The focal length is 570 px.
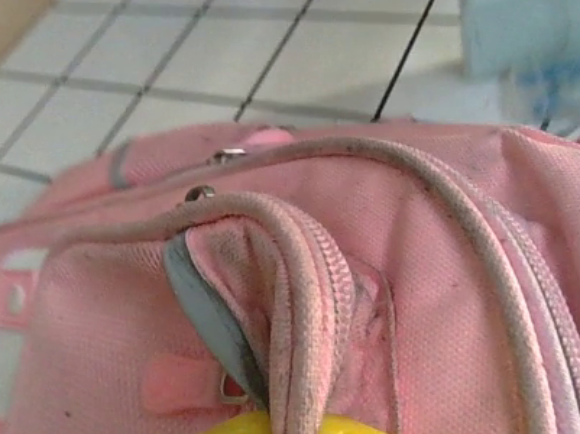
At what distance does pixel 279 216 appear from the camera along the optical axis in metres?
0.099

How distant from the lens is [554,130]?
32.8 centimetres

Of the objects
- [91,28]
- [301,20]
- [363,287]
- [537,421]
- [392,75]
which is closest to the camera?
[537,421]

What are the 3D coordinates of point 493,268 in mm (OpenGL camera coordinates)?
(36, -9, -101)

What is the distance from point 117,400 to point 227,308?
0.052 meters

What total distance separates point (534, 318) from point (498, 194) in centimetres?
4.8

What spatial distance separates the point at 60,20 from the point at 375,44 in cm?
34.0

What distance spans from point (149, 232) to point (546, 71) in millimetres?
298

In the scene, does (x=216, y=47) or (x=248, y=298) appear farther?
(x=216, y=47)

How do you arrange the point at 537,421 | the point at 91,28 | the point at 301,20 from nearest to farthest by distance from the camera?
the point at 537,421, the point at 301,20, the point at 91,28

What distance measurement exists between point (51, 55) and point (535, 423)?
1.822 feet

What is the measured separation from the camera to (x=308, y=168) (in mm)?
145

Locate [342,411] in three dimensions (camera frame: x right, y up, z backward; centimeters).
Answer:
(0.9, -3.3, -9.5)

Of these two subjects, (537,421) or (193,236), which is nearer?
(537,421)

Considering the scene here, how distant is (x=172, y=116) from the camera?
0.435m

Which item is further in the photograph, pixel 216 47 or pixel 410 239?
pixel 216 47

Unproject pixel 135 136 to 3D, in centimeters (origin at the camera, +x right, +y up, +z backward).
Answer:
(-11.8, 6.1, -43.3)

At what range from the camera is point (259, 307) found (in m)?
0.100

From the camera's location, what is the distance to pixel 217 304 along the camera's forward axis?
0.343ft

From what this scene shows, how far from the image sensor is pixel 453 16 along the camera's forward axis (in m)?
0.412

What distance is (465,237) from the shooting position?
0.108 metres

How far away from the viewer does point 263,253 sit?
0.325 ft
